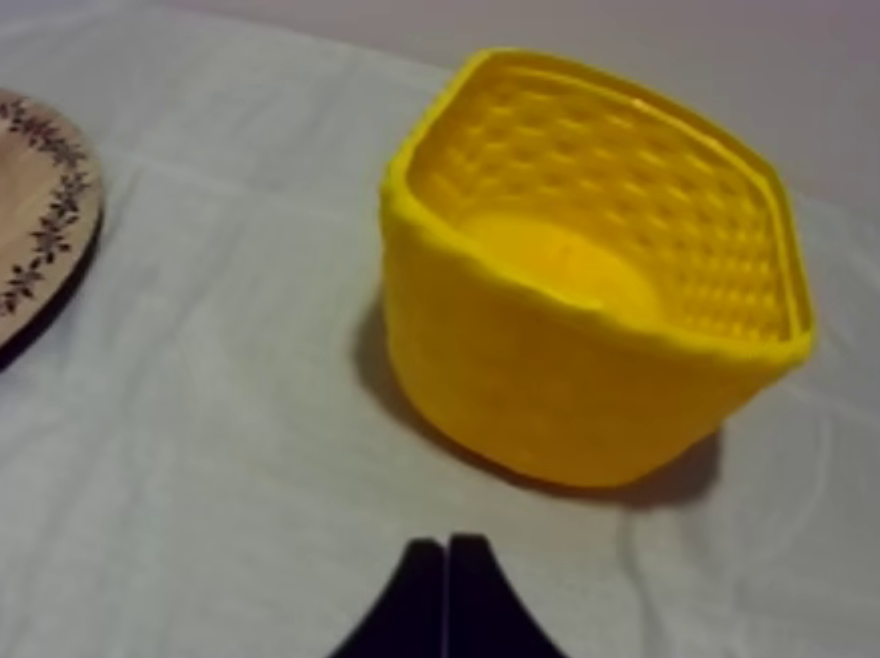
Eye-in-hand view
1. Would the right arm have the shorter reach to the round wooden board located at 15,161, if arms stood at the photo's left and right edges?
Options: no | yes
no
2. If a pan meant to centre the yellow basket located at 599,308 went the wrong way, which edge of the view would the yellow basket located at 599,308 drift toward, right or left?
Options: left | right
right
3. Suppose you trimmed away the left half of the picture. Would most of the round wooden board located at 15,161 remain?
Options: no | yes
no
